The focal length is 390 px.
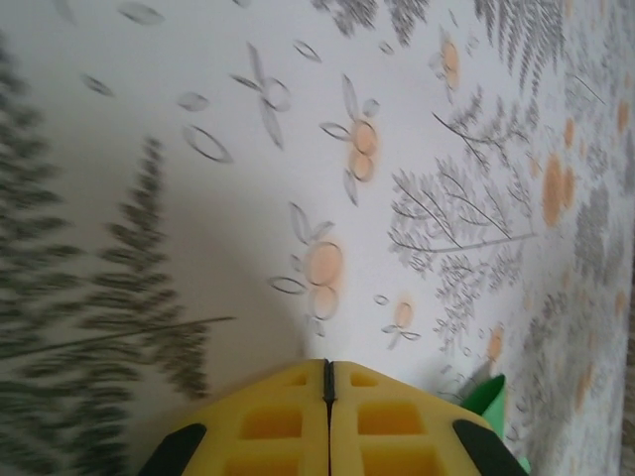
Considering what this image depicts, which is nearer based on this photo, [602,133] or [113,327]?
[113,327]

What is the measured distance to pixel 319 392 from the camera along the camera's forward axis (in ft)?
0.242

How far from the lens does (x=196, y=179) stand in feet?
0.239

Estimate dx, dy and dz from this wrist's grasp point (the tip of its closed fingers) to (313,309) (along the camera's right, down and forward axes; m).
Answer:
(-0.004, -0.016, 0.004)

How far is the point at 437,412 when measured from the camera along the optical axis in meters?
0.066

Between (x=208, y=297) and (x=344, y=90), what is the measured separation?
6.3cm

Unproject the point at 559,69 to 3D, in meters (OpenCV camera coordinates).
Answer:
(0.152, -0.108, 0.244)

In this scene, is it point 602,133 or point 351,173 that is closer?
point 351,173

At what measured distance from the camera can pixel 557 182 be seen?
0.254 meters

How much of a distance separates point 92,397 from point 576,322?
370 mm

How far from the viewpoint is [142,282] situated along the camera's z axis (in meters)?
0.067

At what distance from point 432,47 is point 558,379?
0.902 ft

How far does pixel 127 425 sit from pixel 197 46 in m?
0.069

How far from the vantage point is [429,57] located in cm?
13.0

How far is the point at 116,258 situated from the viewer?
63 millimetres

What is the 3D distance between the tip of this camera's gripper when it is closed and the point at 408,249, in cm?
5.3

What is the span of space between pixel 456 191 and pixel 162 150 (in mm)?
115

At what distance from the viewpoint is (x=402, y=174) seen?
0.122 metres

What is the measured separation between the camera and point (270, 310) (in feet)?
0.287

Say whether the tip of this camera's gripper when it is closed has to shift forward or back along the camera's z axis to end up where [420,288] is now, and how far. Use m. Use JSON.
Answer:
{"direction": "forward", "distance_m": 0.040}

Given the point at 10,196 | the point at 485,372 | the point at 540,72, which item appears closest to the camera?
the point at 10,196

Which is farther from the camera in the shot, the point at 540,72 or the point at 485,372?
the point at 540,72

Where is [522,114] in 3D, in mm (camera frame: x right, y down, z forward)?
(104, -64, 199)

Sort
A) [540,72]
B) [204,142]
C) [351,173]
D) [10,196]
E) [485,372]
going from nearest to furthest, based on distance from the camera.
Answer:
[10,196] → [204,142] → [351,173] → [485,372] → [540,72]

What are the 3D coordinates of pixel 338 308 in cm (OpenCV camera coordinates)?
(0.5, 1.9, 10.4)

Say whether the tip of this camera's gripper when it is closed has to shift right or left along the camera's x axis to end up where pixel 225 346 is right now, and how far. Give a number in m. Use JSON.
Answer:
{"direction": "left", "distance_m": 0.021}
